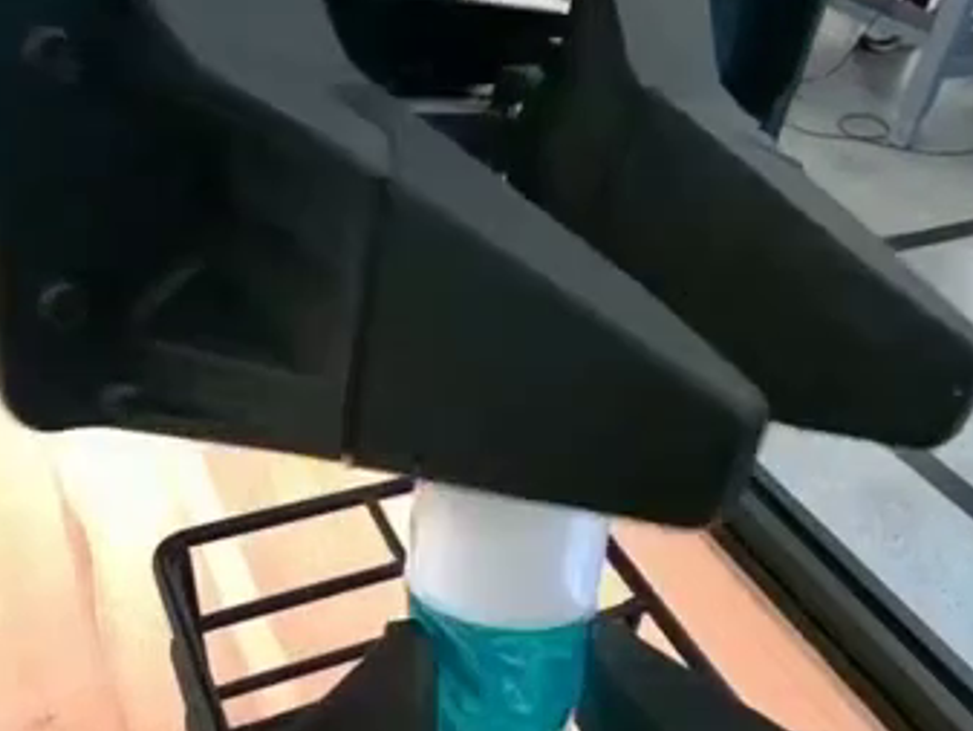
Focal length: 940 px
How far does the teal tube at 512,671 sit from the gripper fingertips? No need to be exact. Something like 1 centimetre.
